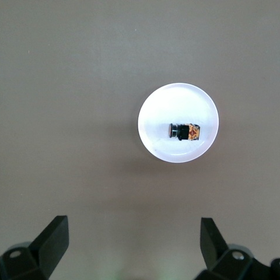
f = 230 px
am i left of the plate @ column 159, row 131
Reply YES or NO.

YES

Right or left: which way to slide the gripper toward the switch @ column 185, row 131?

right

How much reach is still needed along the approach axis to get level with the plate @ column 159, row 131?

0.381 metres

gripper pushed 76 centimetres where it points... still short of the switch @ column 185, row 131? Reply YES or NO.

NO

